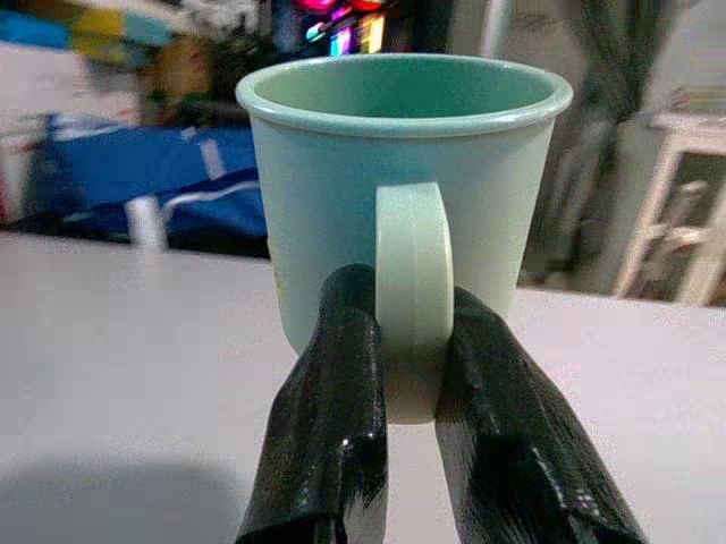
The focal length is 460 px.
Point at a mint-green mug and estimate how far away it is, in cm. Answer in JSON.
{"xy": [402, 161], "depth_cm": 9.5}
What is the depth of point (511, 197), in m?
0.112
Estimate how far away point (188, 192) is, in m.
0.565
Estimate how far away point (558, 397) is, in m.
0.066
